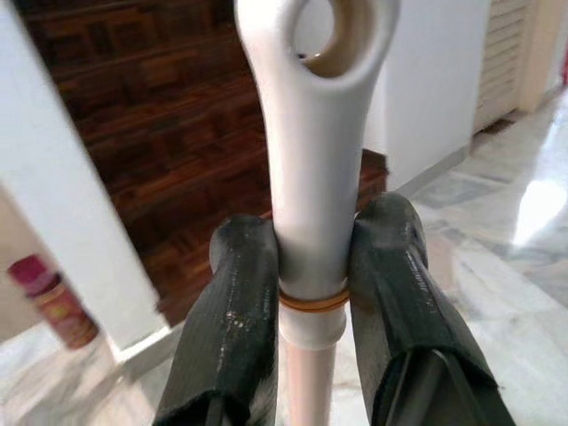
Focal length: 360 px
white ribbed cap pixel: Not in this picture
